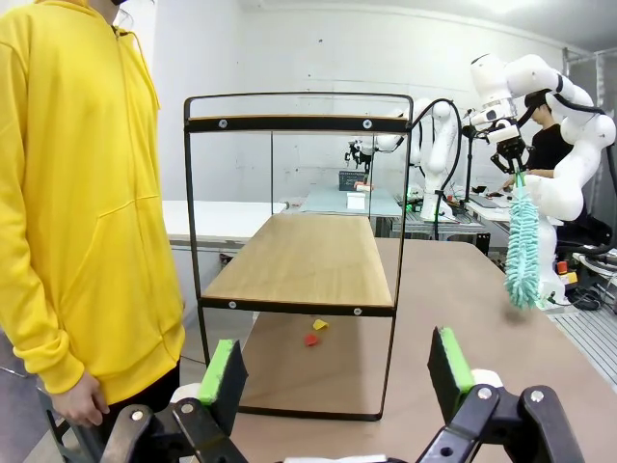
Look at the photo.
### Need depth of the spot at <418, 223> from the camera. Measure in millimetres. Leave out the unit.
2045

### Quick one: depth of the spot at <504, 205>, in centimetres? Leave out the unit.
222.6

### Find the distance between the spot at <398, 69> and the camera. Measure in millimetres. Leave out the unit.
3335

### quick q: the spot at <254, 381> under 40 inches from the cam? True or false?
True.

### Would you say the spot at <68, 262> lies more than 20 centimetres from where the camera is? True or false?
True.

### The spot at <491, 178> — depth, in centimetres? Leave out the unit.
350.7

